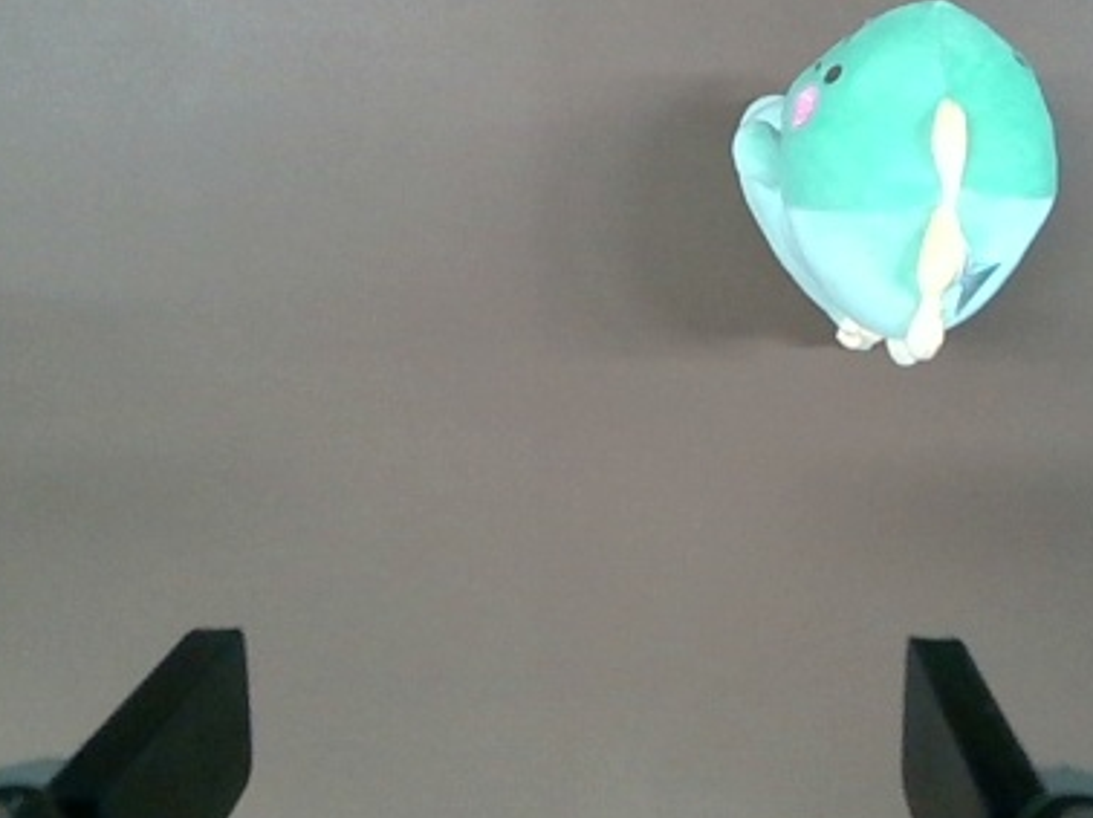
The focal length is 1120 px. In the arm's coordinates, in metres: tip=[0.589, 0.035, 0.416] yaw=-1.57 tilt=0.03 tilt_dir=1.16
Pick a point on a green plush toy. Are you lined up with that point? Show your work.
Green plush toy: at (900, 171)
Spot straight below the gripper: (655, 287)
Error right in the picture ≈ 0.090 m
Error up in the picture ≈ 0.064 m
Picture right, in the arm's axes = (cos(yaw), sin(yaw)) = (cos(-1.57), sin(-1.57)) = (0.001, -1.000)
Picture up, in the arm's axes = (-sin(yaw), cos(yaw)) = (1.000, 0.001)
Move = error right · picture right + error up · picture up = 0.090 · (0.001, -1.000) + 0.064 · (1.000, 0.001) = (0.064, -0.090) m
Goal = tip + move = (0.589, 0.035) + (0.064, -0.090) = (0.653, -0.055) m
Length of the move = √(0.064² + (-0.090)²) = 0.110 m
Lined up (within 0.02 m)? 0.110 ≥ 0.02, so no
